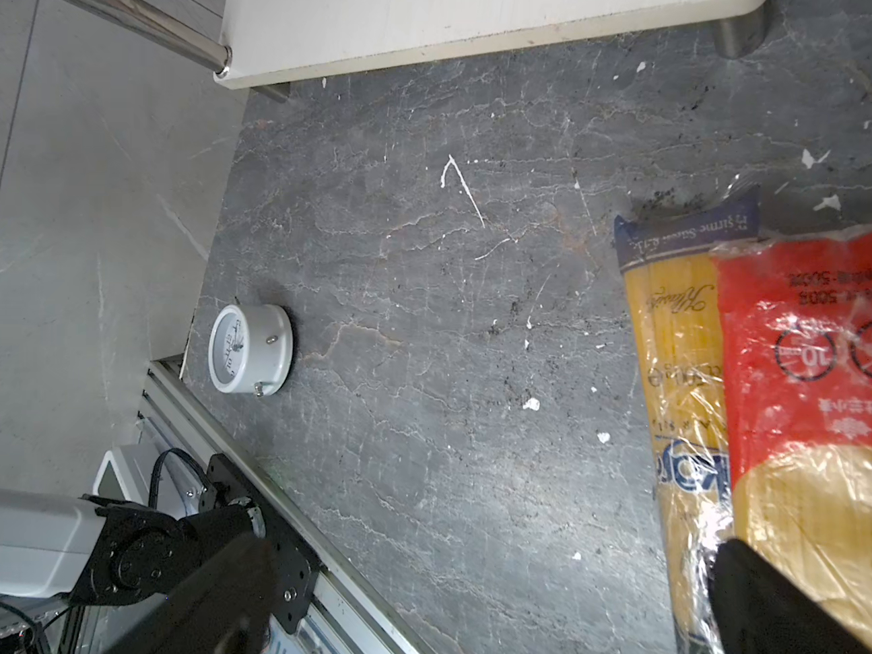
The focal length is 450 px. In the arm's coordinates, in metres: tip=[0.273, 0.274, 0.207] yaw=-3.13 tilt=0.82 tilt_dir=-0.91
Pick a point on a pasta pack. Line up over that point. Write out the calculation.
Pasta pack: pixel (863, 502)
Going straight down, the gripper lands at: (664, 447)
Gap right in the picture: about 0.077 m
Gap up in the picture: about -0.008 m
Picture right, in the arm's axes = (cos(yaw), sin(yaw)) = (cos(-3.13), sin(-3.13)) = (-1.000, -0.012)
Picture up, in the arm's axes = (-sin(yaw), cos(yaw)) = (0.012, -1.000)
Move = gap right * picture right + gap up * picture up = 0.077 * (-1.000, -0.012) + (-0.008) * (0.012, -1.000) = (-0.077, 0.007) m
Goal = tip + move = (0.273, 0.274) + (-0.077, 0.007) = (0.196, 0.281) m
Length of the move = sqrt((-0.077)^2 + 0.007^2) = 0.077 m
Lined up already (within 0.02 m)? 0.077 >= 0.02, so no
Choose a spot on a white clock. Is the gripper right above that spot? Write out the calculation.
White clock: pixel (248, 355)
Going straight down, the gripper lands at: (664, 447)
Gap right in the picture: about -0.360 m
Gap up in the picture: about 0.052 m
Picture right, in the arm's axes = (cos(yaw), sin(yaw)) = (cos(-3.13), sin(-3.13)) = (-1.000, -0.012)
Picture up, in the arm's axes = (-sin(yaw), cos(yaw)) = (0.012, -1.000)
Move = gap right * picture right + gap up * picture up = -0.360 * (-1.000, -0.012) + 0.052 * (0.012, -1.000) = (0.361, -0.048) m
Goal = tip + move = (0.273, 0.274) + (0.361, -0.048) = (0.634, 0.226) m
Length of the move = sqrt(0.361^2 + (-0.048)^2) = 0.364 m
Lined up (within 0.02 m)? 0.364 >= 0.02, so no
